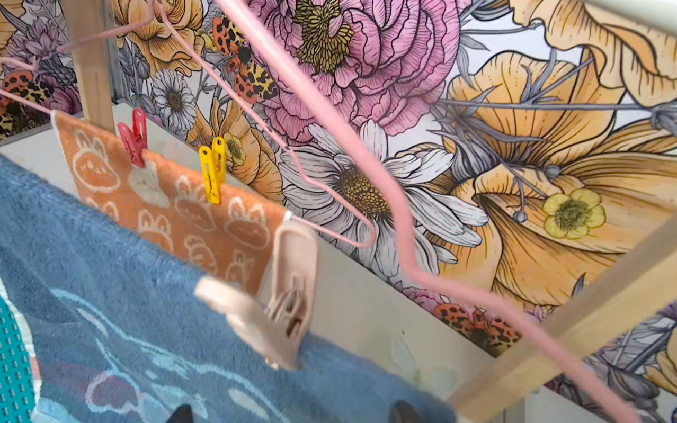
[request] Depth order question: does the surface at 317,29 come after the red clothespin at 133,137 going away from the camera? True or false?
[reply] true
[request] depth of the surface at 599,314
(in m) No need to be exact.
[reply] 0.16
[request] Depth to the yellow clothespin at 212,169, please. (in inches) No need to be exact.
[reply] 12
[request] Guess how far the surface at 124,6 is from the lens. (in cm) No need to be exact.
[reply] 63
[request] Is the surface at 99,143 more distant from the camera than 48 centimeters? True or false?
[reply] false
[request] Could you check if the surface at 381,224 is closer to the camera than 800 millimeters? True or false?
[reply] true
